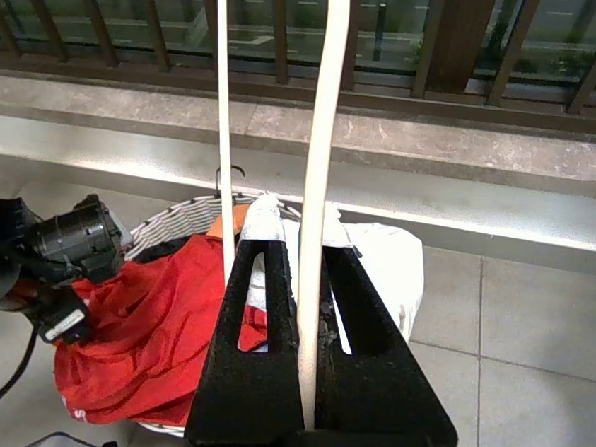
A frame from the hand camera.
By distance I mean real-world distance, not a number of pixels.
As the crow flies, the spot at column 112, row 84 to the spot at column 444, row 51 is 66.8cm.
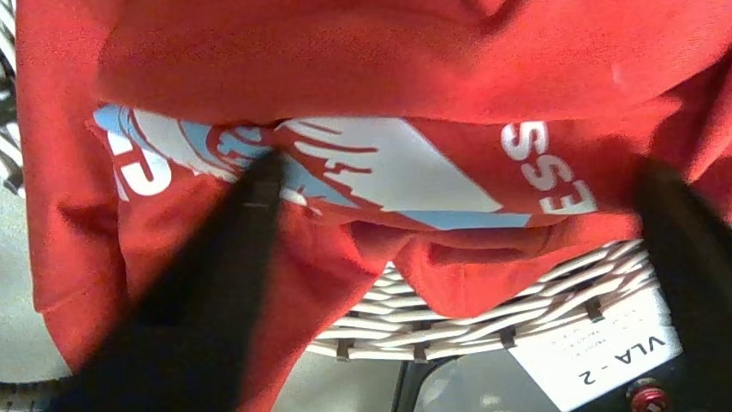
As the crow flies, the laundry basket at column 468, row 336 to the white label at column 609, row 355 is 16.7cm.
